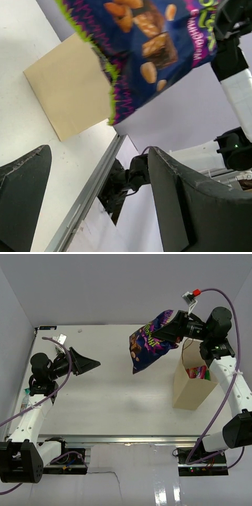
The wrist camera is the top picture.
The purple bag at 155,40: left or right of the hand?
right
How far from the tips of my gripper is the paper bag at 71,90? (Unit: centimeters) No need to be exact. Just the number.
39
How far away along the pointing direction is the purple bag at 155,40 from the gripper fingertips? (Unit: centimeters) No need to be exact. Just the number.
12
